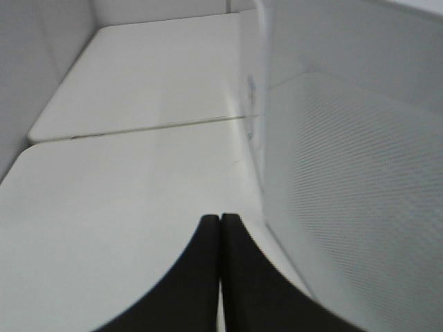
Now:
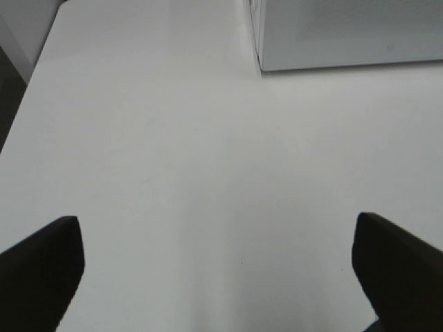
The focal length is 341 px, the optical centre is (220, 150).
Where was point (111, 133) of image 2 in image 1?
out of view
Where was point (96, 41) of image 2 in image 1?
[55, 193]
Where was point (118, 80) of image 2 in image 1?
[75, 250]
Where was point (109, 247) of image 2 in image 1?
out of view
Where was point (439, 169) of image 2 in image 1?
out of view
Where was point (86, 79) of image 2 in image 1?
[31, 251]
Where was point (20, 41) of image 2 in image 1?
out of view
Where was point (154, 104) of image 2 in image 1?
[123, 288]
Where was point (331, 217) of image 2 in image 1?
out of view
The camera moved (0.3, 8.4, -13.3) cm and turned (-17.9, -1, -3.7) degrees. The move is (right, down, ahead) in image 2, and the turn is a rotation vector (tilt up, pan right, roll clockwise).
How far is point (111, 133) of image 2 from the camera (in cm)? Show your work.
Match in image 1: out of view, so can't triangulate
Depth ≈ 45.9 cm
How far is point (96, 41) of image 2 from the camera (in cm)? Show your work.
Match in image 1: (55, 193)
Lens distortion: small
With the camera's turn undone = (55, 193) rotated by (17.9, 1, 3.7) degrees = (61, 75)
Parallax in x = 61 − 96 = -35 px
Pixels from centre = 61 − 220 = -159 px
Depth = (focal length × move right − pixels from centre × move ahead) / parallax = (341 × 0.3 − (-159) × (-13.3)) / (-35) = (102.3 − 2114.7) / (-35) = -2012.4 / (-35) = 57.5 cm
